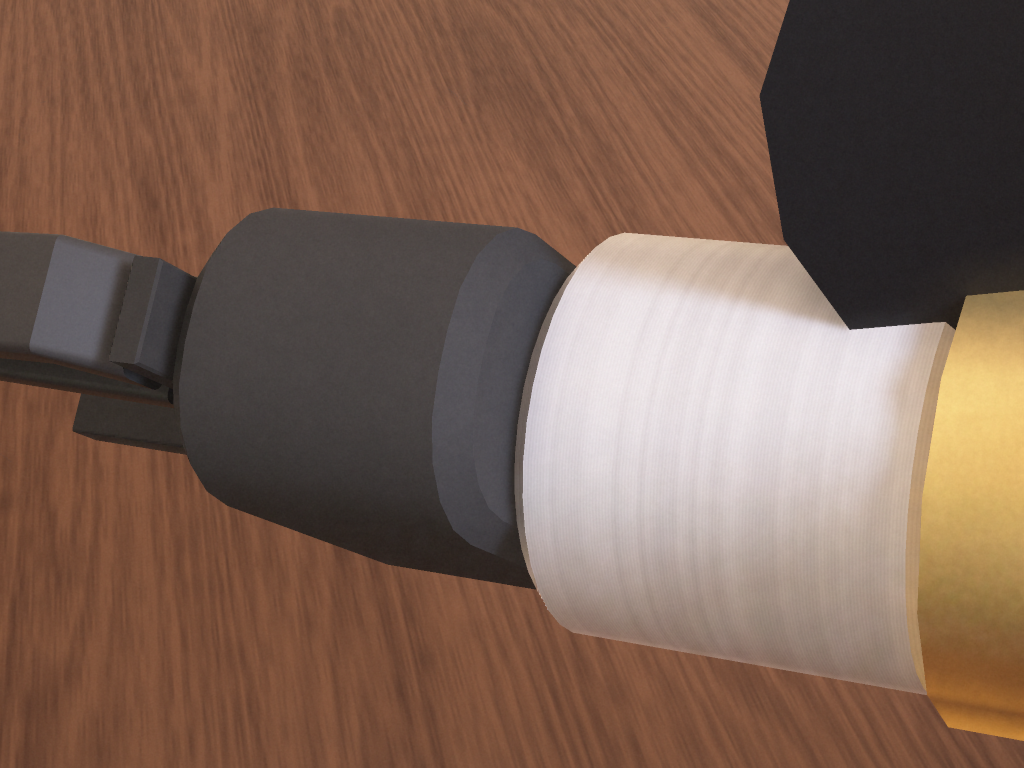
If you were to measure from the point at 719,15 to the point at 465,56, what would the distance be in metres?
0.167

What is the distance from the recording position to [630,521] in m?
0.318

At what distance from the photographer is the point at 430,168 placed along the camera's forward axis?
3.312 feet

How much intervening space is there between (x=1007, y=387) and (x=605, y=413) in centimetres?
6.3

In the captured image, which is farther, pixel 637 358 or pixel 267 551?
pixel 267 551

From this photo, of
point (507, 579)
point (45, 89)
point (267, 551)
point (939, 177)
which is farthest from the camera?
point (45, 89)

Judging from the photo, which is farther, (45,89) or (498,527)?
(45,89)

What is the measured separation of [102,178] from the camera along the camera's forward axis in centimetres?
99.9

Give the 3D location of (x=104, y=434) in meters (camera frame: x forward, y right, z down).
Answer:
(0.445, -0.089, 0.011)

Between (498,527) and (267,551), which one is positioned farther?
(267,551)

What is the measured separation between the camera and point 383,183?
0.993 m

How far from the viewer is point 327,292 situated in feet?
1.065

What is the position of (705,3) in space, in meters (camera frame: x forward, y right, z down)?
(1.238, 0.118, -0.231)

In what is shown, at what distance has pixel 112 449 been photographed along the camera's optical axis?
0.768 m

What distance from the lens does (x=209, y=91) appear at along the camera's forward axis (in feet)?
3.629

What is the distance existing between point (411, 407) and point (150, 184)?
0.705 meters

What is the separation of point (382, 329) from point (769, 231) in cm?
64.2

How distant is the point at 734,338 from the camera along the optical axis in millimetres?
315

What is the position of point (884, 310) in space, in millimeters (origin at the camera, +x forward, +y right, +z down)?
(306, 56, -11)

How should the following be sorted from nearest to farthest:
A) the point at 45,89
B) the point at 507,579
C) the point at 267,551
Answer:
the point at 507,579 → the point at 267,551 → the point at 45,89

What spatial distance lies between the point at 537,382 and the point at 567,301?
15 millimetres

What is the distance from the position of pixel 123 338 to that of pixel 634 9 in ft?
3.061

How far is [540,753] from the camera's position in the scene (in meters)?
0.609
